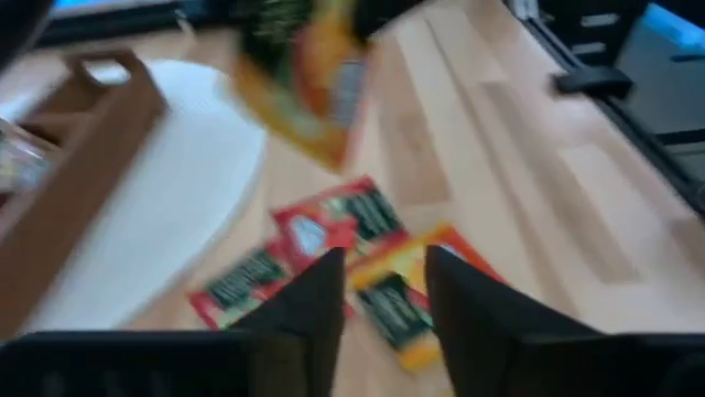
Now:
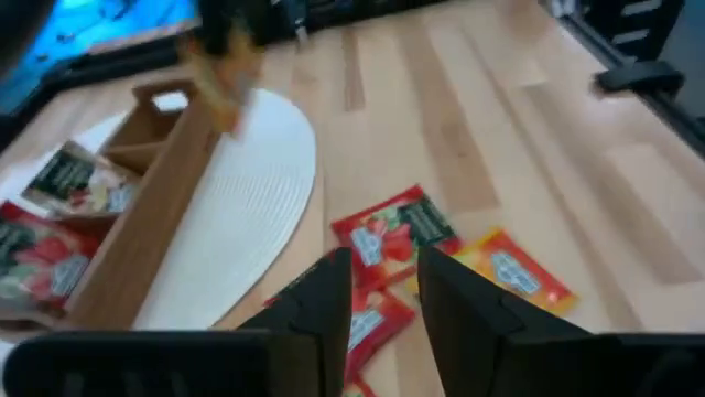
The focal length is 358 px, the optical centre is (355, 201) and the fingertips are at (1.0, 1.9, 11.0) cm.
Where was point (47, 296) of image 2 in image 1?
out of view
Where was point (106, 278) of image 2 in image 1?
[3, 262]
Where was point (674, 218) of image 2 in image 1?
[619, 219]
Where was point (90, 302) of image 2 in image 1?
out of view
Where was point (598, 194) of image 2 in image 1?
[548, 192]
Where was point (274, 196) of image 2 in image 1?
[212, 182]
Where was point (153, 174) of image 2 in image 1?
[76, 149]
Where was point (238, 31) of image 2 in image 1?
out of view
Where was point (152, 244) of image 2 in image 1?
[67, 227]
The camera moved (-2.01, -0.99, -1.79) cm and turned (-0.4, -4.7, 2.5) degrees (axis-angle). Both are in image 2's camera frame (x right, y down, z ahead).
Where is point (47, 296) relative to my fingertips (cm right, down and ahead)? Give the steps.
Same point in image 1: out of view, so can't triangulate
Depth by eye ~ 24.3 cm
Right of the camera ~ -21.2 cm
Down from the camera ~ 6.5 cm
From the fingertips = (right, down, depth) - fingertips = (-21.2, 6.5, 24.3) - (1.0, 1.9, 11.0) = (-22.2, 4.6, 13.3) cm
Between the fingers? no
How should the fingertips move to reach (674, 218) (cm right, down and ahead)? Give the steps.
Same point in image 1: (619, 219)
Lens distortion: small, but the shift is too small to rely on once the turn is undone
Depth by eye ~ 24.0 cm
Right of the camera ~ 21.7 cm
Down from the camera ~ 1.2 cm
From the fingertips = (right, down, depth) - fingertips = (21.7, 1.2, 24.0) - (1.0, 1.9, 11.0) = (20.7, -0.7, 13.0) cm
Between the fingers? no
